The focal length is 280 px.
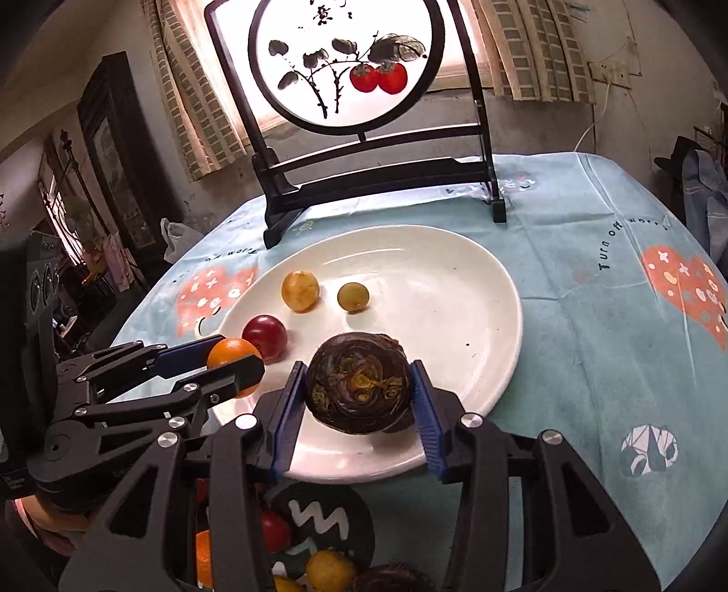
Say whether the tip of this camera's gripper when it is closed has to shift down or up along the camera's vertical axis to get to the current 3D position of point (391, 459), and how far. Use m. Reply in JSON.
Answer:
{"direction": "down", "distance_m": 0.049}

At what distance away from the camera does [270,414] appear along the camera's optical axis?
0.084 m

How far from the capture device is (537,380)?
0.156 metres

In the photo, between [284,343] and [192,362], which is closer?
[192,362]

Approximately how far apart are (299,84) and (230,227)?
0.345m

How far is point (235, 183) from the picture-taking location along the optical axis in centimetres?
118.1

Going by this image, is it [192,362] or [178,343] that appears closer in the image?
[192,362]

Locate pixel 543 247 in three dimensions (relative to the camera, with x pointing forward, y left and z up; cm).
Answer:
(24.1, -18.9, 5.1)

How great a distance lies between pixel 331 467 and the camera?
13.2 centimetres

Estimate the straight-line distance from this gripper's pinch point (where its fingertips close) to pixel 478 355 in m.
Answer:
0.094

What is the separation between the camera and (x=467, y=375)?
0.563 ft

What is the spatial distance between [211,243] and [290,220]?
191mm

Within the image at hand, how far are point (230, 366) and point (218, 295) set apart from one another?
25.6 centimetres

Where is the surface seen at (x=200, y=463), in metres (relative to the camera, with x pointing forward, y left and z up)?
(0.061, 0.046, -0.048)

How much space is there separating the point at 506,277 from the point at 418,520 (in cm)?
17.5

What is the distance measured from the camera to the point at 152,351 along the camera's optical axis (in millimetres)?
139

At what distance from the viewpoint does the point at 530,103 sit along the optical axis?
0.634 meters

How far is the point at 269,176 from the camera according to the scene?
422mm

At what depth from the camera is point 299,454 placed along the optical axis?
0.154 metres

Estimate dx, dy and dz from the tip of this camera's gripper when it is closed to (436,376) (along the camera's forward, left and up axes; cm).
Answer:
(5.2, -5.1, -1.8)

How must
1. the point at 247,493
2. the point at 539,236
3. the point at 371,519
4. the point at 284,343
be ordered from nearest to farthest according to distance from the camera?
the point at 247,493, the point at 371,519, the point at 284,343, the point at 539,236

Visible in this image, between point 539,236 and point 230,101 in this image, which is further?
point 230,101

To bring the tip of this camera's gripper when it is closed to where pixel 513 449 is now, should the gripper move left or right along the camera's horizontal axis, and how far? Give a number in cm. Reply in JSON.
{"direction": "right", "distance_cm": 4.5}

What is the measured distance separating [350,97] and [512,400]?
39.5 cm

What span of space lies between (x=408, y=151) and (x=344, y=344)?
0.979m

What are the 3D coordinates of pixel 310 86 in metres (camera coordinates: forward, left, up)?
(0.322, 0.074, 0.310)

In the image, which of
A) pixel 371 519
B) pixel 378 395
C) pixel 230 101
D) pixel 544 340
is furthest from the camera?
pixel 230 101
